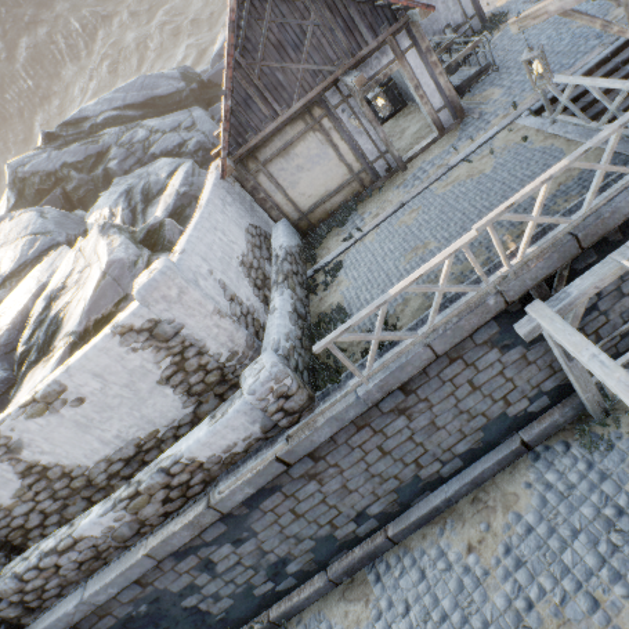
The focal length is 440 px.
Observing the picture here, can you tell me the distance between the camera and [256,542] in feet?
29.1

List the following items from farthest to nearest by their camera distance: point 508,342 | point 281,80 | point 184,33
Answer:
point 184,33 → point 281,80 → point 508,342

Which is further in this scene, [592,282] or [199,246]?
[199,246]

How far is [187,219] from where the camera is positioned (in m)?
18.1

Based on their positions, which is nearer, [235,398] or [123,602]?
[235,398]

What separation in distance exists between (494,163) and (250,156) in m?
5.86

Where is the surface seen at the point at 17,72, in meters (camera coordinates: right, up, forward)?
(-52.12, 43.03, 78.78)

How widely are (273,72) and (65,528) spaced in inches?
387

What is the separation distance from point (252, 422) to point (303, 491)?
1.78 meters

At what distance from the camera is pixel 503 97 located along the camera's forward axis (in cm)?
1063

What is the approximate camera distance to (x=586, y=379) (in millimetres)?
7128

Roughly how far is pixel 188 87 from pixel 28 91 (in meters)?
70.3

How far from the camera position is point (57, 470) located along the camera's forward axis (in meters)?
8.77

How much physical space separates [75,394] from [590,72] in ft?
40.6

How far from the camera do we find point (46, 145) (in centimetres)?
2630

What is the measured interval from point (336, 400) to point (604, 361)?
4.02 m

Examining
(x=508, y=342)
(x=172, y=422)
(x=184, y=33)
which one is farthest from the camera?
(x=184, y=33)

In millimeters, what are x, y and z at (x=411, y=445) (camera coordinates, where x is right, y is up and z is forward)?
(1794, -2341, 8239)

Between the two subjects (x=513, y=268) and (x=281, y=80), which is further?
(x=281, y=80)

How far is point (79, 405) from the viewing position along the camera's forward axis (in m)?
8.11

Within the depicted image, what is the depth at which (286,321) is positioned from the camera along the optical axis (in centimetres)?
874

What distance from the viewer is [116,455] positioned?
8.84 meters

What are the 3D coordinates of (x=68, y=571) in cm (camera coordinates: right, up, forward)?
(-424, -442, 878)
